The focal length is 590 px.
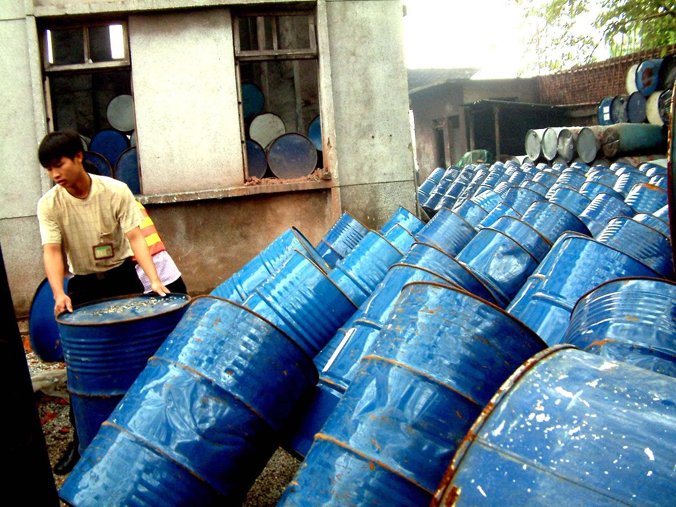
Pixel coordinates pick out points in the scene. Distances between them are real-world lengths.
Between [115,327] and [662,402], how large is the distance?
6.77 feet

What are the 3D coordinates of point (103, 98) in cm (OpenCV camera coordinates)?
(-370, -244, 932)

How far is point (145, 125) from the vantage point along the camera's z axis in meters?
5.66

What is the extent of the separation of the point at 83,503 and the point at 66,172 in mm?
1598

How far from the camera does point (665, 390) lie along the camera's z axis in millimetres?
1163

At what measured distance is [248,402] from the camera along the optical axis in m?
1.97

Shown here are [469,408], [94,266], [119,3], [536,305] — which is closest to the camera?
[469,408]

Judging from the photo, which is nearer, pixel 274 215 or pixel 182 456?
pixel 182 456

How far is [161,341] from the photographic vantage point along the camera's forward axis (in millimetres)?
2602

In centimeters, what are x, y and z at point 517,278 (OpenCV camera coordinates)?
(92, 13, 300)

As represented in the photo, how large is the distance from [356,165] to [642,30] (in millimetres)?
11621

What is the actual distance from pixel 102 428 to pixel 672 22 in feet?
47.3

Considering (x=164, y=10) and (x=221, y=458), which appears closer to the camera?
(x=221, y=458)

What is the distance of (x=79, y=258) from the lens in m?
3.08

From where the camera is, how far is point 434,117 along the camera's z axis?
17.9m

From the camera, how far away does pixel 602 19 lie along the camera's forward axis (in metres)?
13.0

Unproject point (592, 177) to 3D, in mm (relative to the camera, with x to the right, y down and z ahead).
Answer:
(2722, -817, 6312)

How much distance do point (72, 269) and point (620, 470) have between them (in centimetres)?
283

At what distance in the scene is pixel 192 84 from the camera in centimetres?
568

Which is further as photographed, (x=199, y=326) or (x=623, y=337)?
(x=199, y=326)

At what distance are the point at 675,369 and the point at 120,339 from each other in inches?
80.5

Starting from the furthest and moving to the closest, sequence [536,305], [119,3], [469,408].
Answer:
[119,3]
[536,305]
[469,408]

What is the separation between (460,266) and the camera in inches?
101
